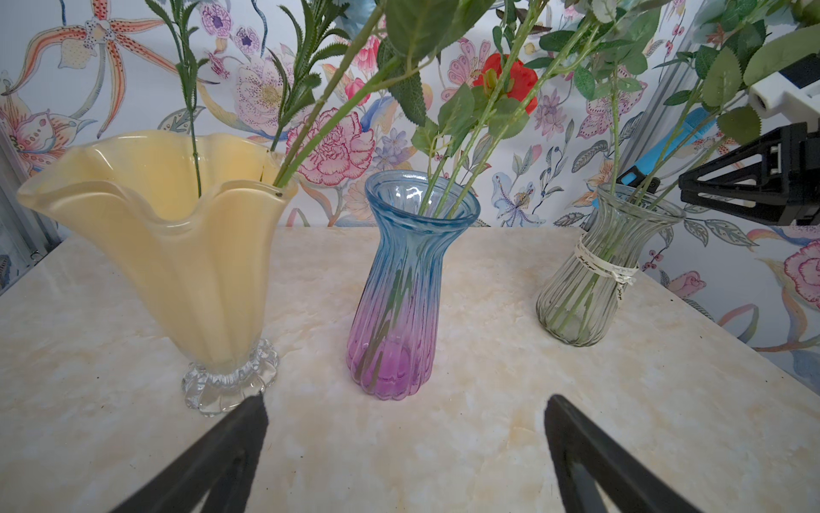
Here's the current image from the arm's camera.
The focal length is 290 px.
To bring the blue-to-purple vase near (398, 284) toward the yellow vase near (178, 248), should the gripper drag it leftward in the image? yes
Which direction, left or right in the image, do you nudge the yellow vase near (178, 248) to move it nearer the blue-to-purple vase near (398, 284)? right
